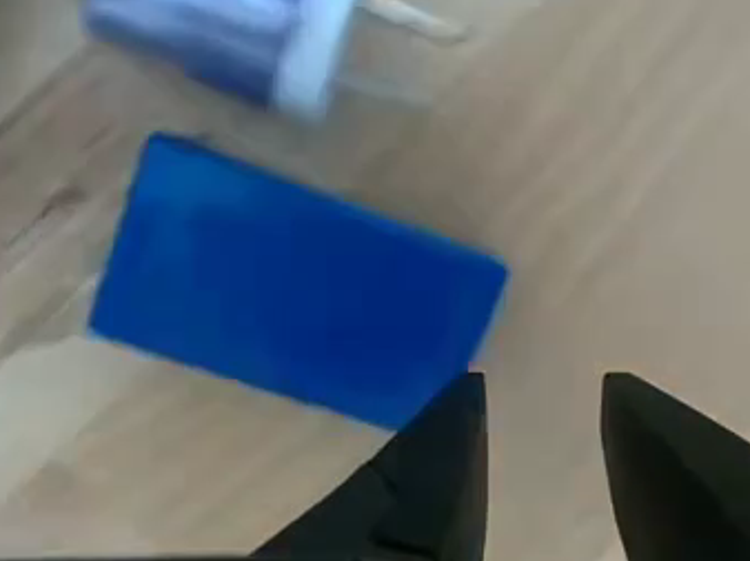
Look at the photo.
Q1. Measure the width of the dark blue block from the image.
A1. about 1.4 in

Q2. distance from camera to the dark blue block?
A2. about 4.8 in

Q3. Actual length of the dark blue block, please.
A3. about 2.5 in

